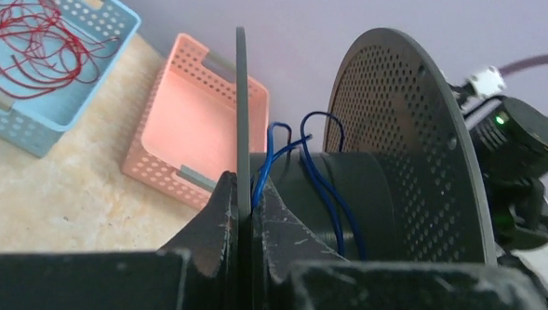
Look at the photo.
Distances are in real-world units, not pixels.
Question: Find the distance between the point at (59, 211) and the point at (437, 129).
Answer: About 47.9 centimeters.

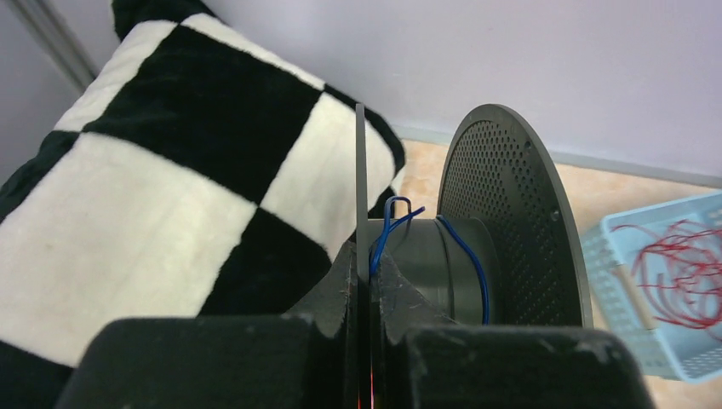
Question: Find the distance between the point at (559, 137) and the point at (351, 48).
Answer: About 38.7 centimeters.

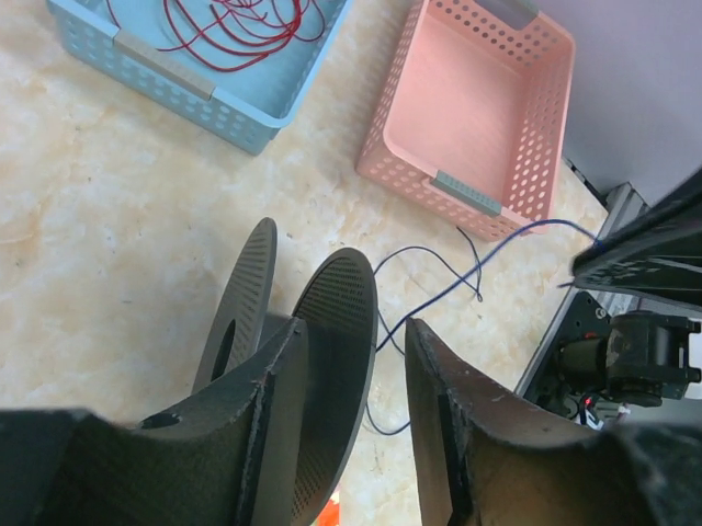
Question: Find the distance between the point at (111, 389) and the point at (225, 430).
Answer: About 36.6 centimeters.

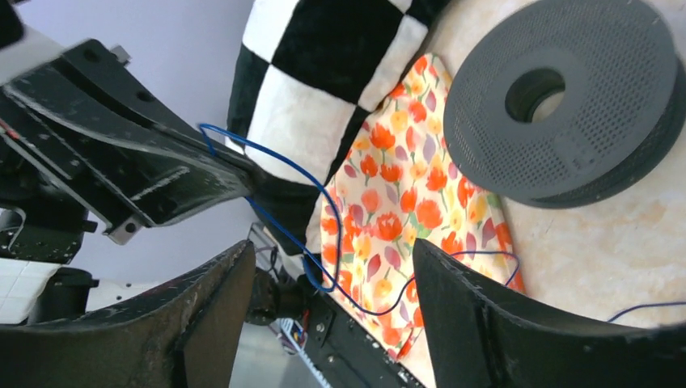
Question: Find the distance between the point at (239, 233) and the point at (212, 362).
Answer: About 84.8 centimeters.

